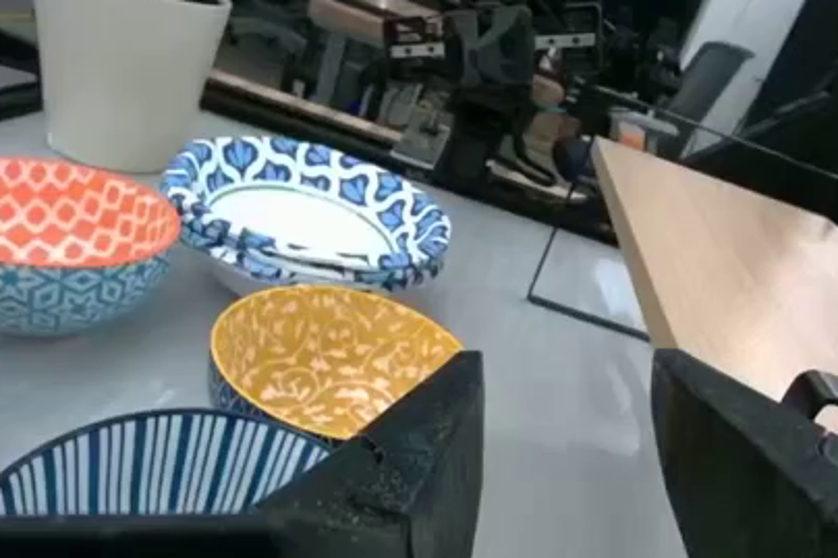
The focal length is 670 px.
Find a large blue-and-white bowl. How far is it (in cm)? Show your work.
Location: (220, 166)
Endpoints: (176, 208), (445, 217)
Apparent size = sqrt((445 - 176)^2 + (217 - 208)^2) = 269 px
True size ≈ 18.5 cm
Distance from the camera = focal length * true size / apparent size = 670 * 18.5 / 269 = 46.1 cm
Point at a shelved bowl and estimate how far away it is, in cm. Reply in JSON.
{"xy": [46, 233], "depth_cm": 36.7}
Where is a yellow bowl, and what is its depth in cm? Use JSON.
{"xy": [322, 351], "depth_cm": 35.2}
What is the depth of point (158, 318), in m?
0.379
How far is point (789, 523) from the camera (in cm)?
6.5
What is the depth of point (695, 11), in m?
3.130
